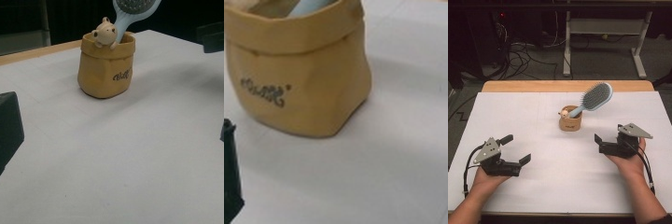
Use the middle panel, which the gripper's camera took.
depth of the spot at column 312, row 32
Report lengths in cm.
18cm
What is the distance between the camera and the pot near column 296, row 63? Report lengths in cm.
19cm
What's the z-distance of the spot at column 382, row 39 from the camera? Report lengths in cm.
30cm
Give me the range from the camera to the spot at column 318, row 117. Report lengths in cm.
21cm
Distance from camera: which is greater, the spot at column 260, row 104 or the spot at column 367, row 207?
the spot at column 260, row 104
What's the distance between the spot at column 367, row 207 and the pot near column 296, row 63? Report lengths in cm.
8cm
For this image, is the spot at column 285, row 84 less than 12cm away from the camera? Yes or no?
no
